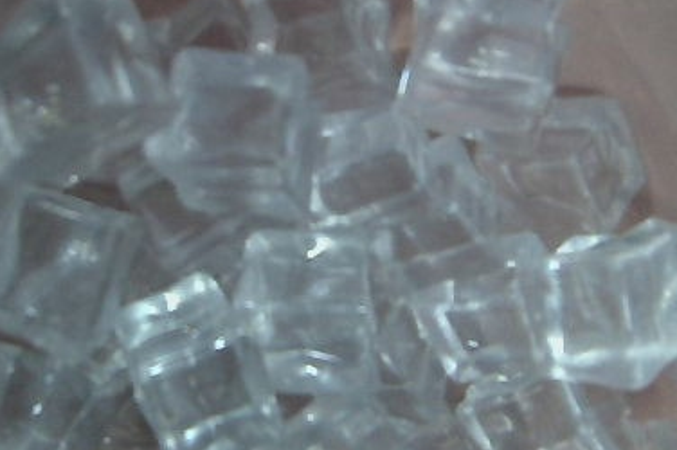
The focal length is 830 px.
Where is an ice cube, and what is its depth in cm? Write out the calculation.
Pixel: (206, 396)
Endpoints: (137, 400), (256, 348)
Size in pixels = √((256 − 137)² + (400 − 348)²) = 130 px
True size ≈ 2.3 cm
Depth = focal length × true size / size in pixels = 830 × 2.3 / 130 = 14.7 cm
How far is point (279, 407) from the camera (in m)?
0.150
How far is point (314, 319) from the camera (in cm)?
14.8
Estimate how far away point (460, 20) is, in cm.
13.7
